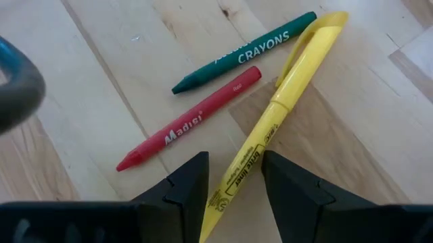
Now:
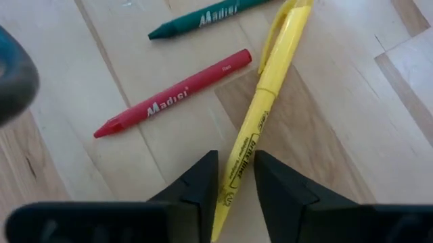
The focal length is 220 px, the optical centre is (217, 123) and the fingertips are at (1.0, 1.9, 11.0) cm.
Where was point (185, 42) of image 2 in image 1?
[207, 90]
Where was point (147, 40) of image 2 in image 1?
[171, 94]
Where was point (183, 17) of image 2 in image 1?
[203, 70]
